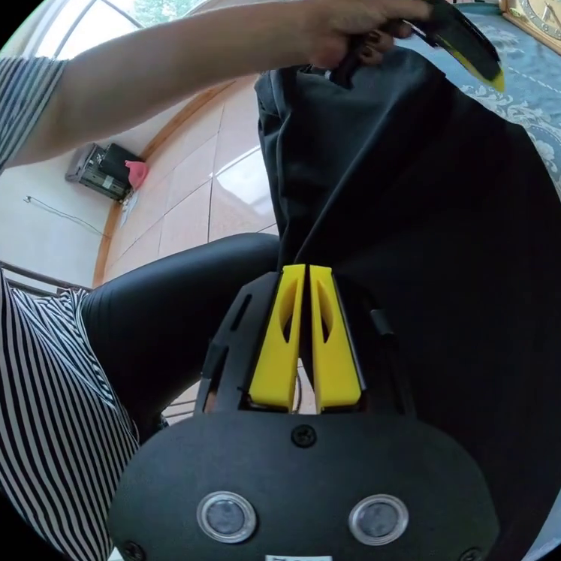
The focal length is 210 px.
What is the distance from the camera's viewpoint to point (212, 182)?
1941 millimetres

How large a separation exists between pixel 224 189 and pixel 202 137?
1.465m

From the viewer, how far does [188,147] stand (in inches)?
101.90

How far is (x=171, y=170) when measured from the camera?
266.5 cm

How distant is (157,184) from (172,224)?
129.8 centimetres

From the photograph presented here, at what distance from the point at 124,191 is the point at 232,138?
3.076 meters

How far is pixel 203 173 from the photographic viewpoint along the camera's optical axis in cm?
210.7

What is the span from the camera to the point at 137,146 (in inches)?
131.74

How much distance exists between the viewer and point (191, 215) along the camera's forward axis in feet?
6.511

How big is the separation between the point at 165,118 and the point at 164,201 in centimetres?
228.1

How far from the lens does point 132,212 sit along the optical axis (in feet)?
10.322

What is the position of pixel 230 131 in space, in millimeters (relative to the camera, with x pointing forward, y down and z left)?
(2099, -1732, 633)

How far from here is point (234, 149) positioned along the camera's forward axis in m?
1.926

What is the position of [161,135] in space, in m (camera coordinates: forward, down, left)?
(3.314, -2.853, 2.495)

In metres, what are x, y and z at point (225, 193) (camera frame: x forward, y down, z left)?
(1.767, -0.767, 0.504)

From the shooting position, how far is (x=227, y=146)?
6.626ft
